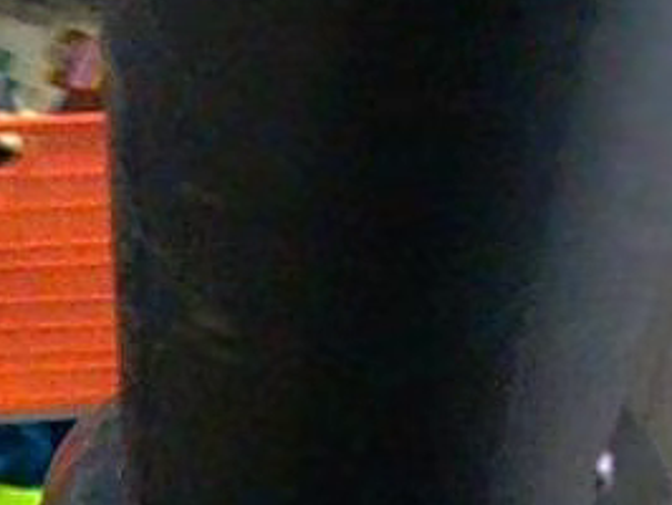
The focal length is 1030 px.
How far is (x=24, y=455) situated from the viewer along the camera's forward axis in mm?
748

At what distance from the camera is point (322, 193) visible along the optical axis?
0.051 metres

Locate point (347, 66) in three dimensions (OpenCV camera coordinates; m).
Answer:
(0.000, -0.009, 0.049)

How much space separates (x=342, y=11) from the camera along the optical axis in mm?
49

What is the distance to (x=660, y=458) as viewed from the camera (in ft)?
2.598

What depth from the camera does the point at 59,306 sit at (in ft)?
2.008

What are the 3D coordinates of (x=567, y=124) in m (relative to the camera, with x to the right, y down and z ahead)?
(0.011, -0.006, 0.051)

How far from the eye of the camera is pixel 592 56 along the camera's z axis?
0.051 metres

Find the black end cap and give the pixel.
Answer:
(365, 263)

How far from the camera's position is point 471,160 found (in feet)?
0.167

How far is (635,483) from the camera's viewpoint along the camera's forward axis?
816mm
